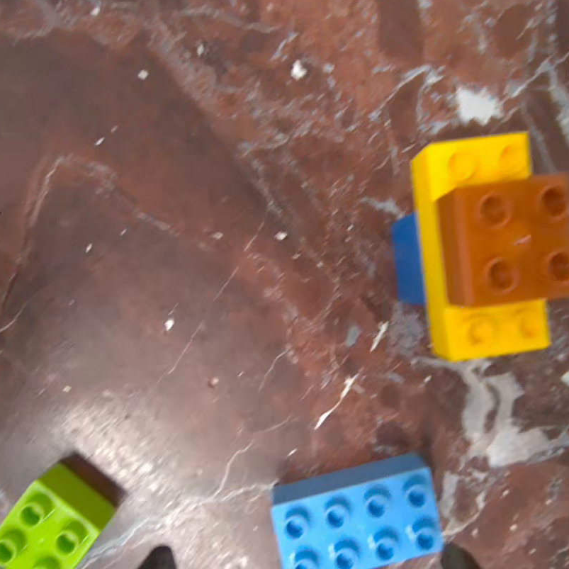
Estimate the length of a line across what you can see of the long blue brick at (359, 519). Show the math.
True size ≈ 6.3 cm
Opposite edges: (277, 540), (436, 500)
Apparent size = √((436 − 277)² + (540 − 500)²) = 164 px
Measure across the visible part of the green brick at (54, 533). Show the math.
True size ≈ 3.1 cm
Opposite edges: (16, 504), (84, 556)
Apparent size = √((84 − 16)² + (556 − 504)²) = 86 px
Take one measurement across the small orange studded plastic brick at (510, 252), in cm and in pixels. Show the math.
True size ≈ 3.0 cm
Opposite edges: (503, 182), (516, 301)
Apparent size = √((516 − 503)² + (301 − 182)²) = 120 px
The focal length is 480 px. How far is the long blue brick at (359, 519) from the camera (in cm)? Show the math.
Depth = focal length × true size / apparent size = 480 × 6.3 / 164 = 18.4 cm
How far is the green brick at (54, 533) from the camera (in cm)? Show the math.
Depth = focal length × true size / apparent size = 480 × 3.1 / 86 = 17.3 cm
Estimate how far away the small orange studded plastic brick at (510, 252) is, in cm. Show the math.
Depth = focal length × true size / apparent size = 480 × 3.0 / 120 = 12.0 cm
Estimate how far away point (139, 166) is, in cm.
20.0
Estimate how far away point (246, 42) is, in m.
0.202
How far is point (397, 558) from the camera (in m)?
0.184
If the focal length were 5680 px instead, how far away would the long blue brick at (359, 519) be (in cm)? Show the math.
Depth = focal length × true size / apparent size = 5680 × 6.3 / 164 = 218.2 cm
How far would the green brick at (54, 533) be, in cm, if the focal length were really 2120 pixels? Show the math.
Depth = focal length × true size / apparent size = 2120 × 3.1 / 86 = 76.4 cm
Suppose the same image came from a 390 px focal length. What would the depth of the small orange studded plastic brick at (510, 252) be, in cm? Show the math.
Depth = focal length × true size / apparent size = 390 × 3.0 / 120 = 9.8 cm
